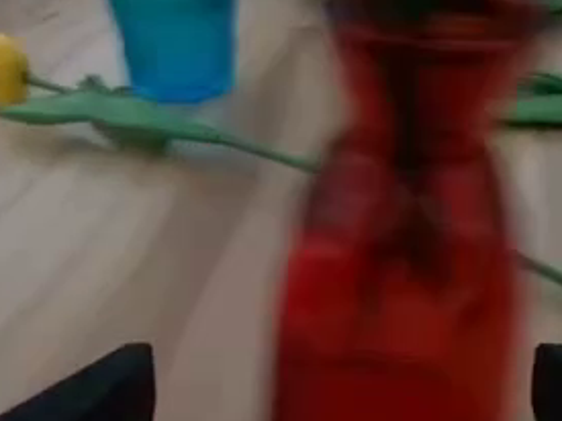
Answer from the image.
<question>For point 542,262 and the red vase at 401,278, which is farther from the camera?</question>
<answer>Point 542,262.</answer>
